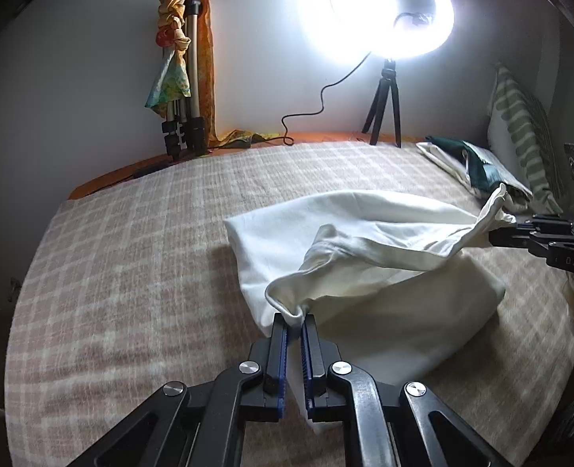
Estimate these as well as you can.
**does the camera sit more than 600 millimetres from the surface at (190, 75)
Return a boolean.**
False

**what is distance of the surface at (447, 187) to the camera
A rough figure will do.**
Somewhere near 36 centimetres.

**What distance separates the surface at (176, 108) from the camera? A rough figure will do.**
Approximately 34 centimetres.

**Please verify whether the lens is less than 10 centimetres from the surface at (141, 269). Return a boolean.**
False

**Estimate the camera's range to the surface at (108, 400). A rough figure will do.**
The depth is 11 centimetres.

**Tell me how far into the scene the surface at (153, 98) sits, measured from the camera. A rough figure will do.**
The surface at (153, 98) sits about 29 centimetres away.

